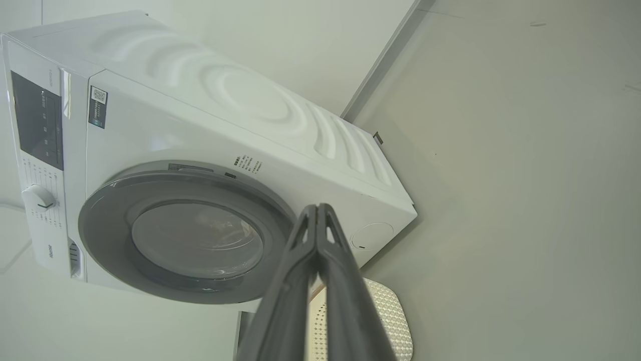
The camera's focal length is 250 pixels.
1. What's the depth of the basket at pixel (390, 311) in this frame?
49.3 cm
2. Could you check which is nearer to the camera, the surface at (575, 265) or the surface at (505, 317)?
The surface at (575, 265)
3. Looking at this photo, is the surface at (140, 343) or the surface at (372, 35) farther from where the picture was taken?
The surface at (140, 343)
